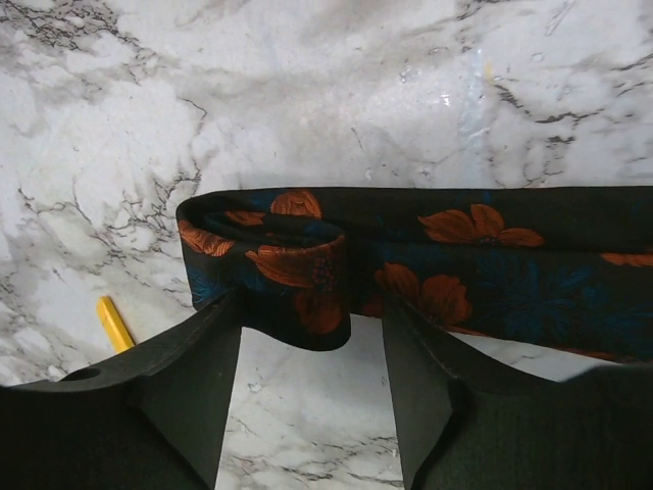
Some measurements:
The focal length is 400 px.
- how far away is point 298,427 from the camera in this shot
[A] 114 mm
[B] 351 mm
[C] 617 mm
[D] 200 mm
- [D] 200 mm
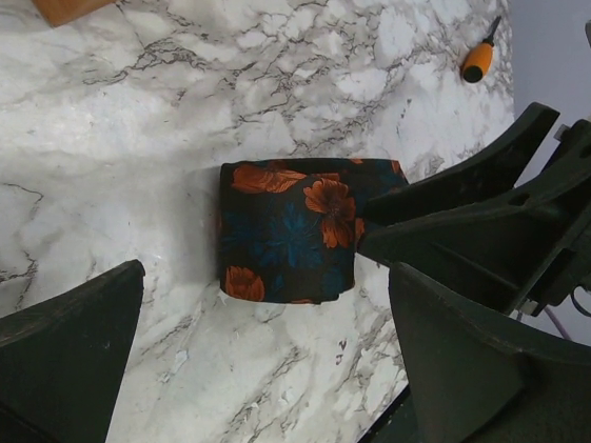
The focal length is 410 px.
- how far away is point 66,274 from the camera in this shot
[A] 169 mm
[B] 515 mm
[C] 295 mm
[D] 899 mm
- [A] 169 mm
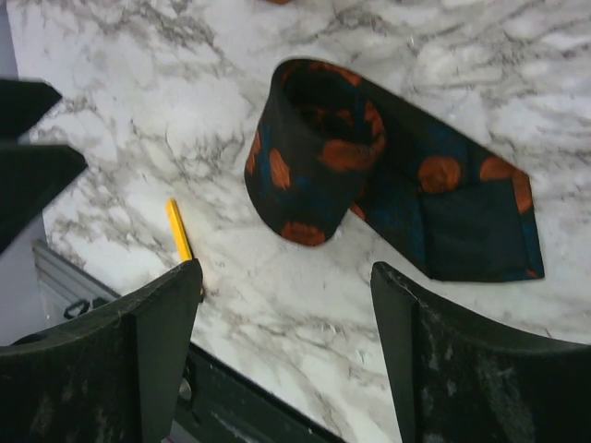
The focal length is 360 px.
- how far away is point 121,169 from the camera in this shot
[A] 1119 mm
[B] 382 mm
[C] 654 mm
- [B] 382 mm
